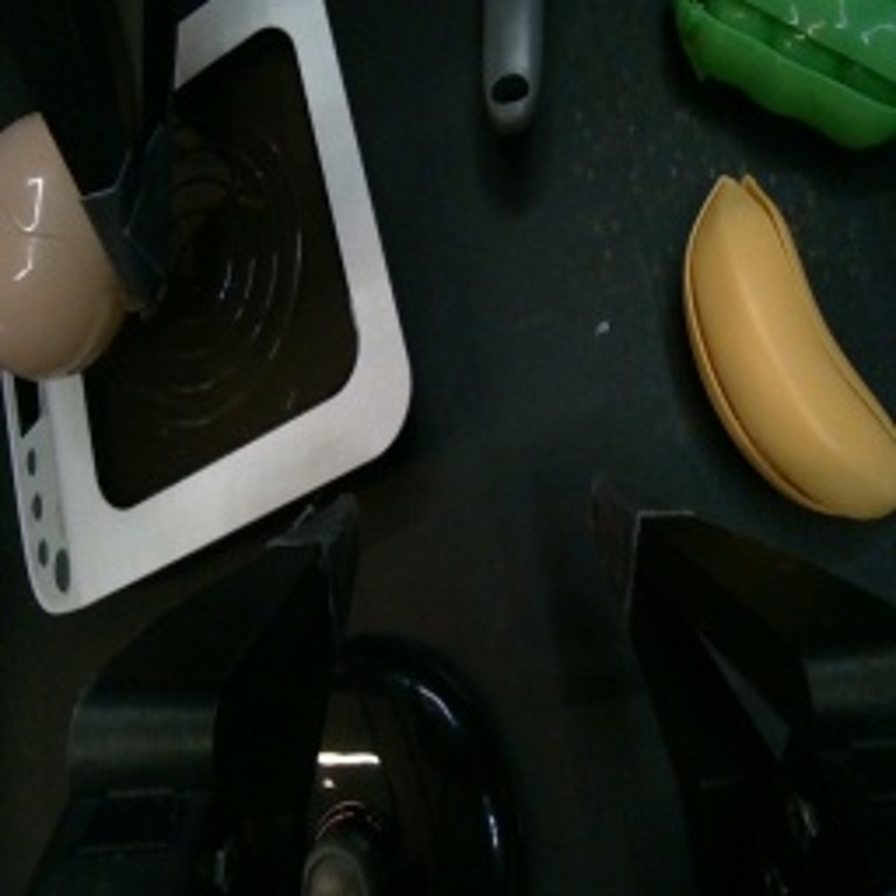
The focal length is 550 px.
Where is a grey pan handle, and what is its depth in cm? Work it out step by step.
Position in the image: (512, 54)
Endpoints: (484, 66), (540, 66)
Apparent size = 540 - 484 = 56 px
Physical size ~ 1.8 cm
Depth = focal length * physical size / apparent size = 550 * 1.8 / 56 = 17.7 cm
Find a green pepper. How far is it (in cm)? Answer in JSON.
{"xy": [827, 68], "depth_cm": 15.8}
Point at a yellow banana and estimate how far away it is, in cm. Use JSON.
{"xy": [771, 365], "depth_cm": 14.7}
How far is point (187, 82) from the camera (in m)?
0.208
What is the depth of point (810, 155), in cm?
17.7
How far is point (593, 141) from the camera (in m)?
0.198
